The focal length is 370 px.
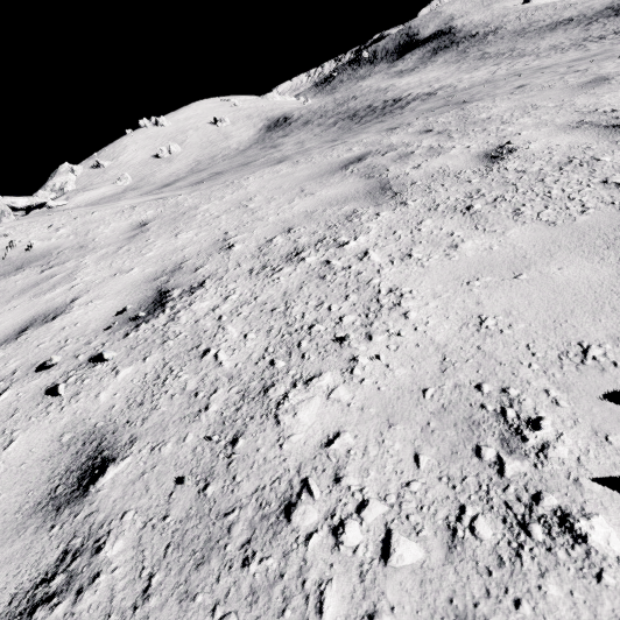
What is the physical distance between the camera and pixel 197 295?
2506 millimetres

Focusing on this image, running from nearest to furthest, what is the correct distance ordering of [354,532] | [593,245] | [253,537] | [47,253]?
1. [354,532]
2. [253,537]
3. [593,245]
4. [47,253]

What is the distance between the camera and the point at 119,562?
1.04 metres

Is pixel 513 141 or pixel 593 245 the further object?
pixel 513 141

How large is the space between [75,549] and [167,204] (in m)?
5.23

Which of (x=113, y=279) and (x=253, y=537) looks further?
(x=113, y=279)

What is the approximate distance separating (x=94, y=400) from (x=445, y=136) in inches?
193

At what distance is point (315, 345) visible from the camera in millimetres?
1657

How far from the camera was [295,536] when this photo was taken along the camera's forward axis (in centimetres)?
94

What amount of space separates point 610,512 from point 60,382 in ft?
7.72

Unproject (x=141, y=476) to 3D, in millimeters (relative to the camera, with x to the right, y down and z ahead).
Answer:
(-575, 574, 1290)

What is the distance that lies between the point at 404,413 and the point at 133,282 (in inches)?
103

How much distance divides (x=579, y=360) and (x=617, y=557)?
2.07 ft

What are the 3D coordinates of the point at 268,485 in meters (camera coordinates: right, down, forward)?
(-0.12, 0.53, 1.10)

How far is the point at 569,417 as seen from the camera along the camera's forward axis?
3.30ft

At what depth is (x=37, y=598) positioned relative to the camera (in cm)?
102

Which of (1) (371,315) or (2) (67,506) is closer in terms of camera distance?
(2) (67,506)

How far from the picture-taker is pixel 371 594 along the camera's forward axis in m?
0.78

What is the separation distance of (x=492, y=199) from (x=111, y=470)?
8.86ft

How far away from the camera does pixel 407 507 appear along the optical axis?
92 centimetres

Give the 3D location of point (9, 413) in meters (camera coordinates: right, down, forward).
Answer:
(-1.47, 0.51, 1.91)

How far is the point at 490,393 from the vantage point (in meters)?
1.16

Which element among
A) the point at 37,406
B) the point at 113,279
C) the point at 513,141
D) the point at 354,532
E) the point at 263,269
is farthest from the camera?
the point at 513,141
